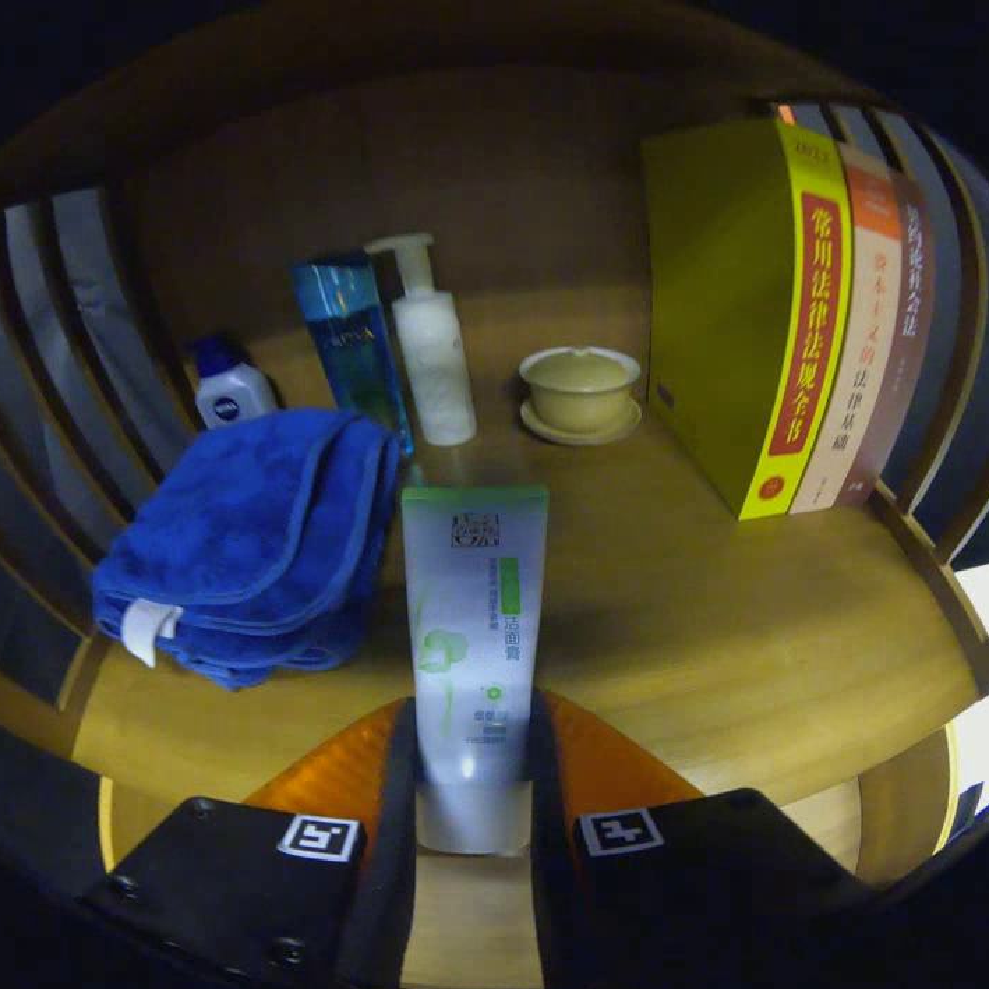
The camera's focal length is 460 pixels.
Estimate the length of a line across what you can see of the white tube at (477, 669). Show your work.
Actual size: about 3.3 cm
Edge pixels: (414, 669), (532, 669)
Size in the image = 532 - 414 = 118 px
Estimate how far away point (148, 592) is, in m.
0.201
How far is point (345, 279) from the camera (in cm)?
23.7
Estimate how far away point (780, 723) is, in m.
0.154
